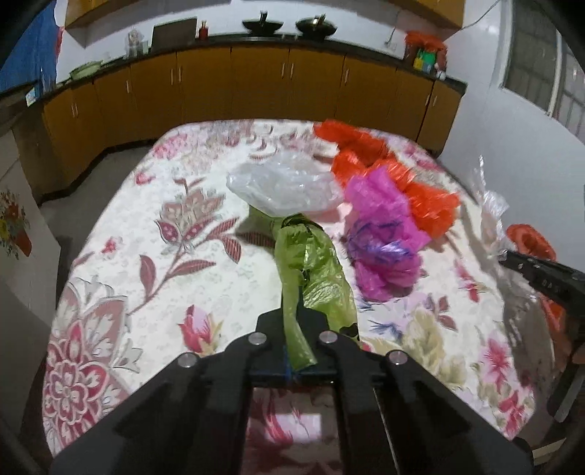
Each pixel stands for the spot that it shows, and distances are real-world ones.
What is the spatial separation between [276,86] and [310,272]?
1558 millimetres

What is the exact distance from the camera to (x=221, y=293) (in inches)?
6.05

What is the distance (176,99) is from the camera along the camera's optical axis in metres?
1.214

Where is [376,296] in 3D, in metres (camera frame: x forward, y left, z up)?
(0.159, -0.064, -0.045)

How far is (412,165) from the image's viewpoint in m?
0.349

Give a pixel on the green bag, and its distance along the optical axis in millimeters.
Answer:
[311,263], 139 millimeters

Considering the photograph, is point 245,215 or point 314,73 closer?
point 245,215

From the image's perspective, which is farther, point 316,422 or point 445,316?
point 445,316

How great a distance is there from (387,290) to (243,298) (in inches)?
4.41

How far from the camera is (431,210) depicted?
0.181 metres

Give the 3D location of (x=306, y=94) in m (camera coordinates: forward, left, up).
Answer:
(1.343, -0.097, 1.001)

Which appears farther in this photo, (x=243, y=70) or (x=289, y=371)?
(x=243, y=70)

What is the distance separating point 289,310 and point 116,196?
274mm

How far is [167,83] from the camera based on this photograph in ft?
3.627

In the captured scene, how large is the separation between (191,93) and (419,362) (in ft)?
5.665

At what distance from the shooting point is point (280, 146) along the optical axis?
13.02 inches

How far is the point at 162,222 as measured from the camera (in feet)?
0.643

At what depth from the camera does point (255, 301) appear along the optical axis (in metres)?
0.152
